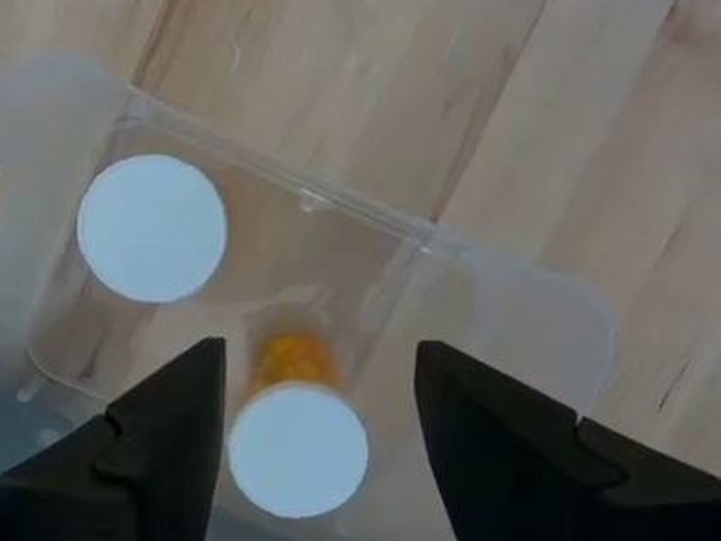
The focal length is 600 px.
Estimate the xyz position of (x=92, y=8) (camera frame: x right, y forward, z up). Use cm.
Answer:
(-10.6, 22.2, 10.4)

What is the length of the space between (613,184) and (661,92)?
0.134ft

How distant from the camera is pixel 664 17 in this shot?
256mm

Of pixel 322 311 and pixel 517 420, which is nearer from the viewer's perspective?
pixel 517 420

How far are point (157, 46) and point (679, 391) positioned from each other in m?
0.27

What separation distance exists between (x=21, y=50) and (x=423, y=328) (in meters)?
0.20

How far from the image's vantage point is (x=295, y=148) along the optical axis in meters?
0.24

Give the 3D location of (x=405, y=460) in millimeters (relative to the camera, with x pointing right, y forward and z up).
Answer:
(19, 275, -86)

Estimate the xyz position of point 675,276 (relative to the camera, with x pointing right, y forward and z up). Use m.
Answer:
(0.134, 0.277, -0.003)

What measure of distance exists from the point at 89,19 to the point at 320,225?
0.12 metres

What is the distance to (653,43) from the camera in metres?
0.26

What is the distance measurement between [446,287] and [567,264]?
53 millimetres

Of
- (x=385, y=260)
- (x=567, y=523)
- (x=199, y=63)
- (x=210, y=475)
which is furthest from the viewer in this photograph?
(x=385, y=260)

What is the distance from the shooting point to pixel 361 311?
26.0cm

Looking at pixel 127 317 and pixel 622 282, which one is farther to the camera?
pixel 622 282

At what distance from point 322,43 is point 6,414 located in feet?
0.63

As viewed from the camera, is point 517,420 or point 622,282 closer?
point 517,420

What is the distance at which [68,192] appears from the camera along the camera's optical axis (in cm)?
23.3

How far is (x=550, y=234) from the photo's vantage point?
0.27m

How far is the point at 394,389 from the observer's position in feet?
0.88

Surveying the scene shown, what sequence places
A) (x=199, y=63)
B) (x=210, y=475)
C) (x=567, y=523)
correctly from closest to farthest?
(x=567, y=523) < (x=210, y=475) < (x=199, y=63)

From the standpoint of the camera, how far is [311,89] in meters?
0.24

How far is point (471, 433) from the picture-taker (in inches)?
3.33
